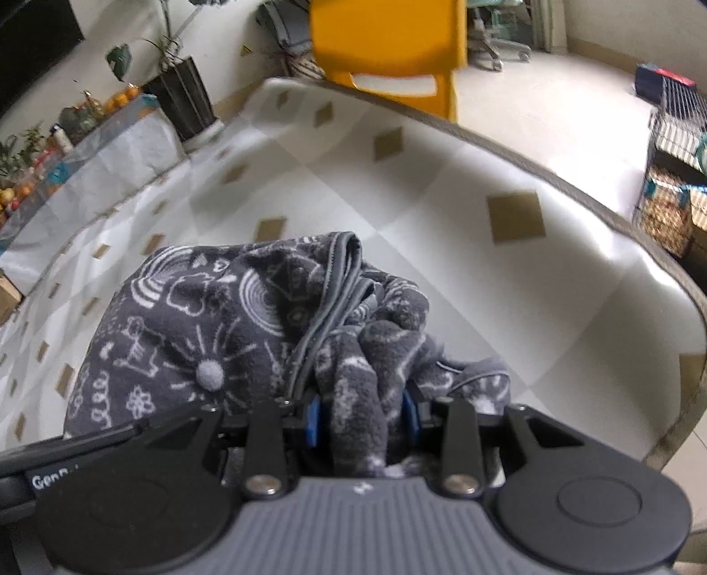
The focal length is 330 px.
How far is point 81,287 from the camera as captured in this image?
0.509m

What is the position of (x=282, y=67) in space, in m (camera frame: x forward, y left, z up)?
(1.564, 0.405, 1.245)

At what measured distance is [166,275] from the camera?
0.174 meters

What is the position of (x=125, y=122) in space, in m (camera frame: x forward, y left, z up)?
(1.138, 1.043, 0.772)

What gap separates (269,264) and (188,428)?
4.33 inches

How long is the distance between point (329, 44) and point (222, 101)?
1.473 metres

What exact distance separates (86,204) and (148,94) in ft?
1.979

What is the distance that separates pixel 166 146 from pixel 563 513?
5.725ft

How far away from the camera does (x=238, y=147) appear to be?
582 millimetres

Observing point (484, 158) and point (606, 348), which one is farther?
point (484, 158)

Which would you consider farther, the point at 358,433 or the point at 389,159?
the point at 389,159

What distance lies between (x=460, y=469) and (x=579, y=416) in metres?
0.152

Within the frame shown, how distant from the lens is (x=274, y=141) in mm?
510

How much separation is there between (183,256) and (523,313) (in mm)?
220

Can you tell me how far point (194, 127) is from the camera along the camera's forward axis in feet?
4.528

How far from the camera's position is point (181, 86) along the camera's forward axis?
3.987 ft

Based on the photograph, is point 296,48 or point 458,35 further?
point 296,48

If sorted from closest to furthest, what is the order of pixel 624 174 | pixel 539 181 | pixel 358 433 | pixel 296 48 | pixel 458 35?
pixel 358 433 → pixel 539 181 → pixel 458 35 → pixel 624 174 → pixel 296 48

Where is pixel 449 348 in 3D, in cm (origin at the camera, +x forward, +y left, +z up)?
(21.7, -6.5, -4.1)

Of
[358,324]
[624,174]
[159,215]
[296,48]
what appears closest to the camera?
[358,324]

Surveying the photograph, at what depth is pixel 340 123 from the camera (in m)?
0.443

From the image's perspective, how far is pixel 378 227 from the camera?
0.996ft

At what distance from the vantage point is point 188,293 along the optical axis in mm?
161
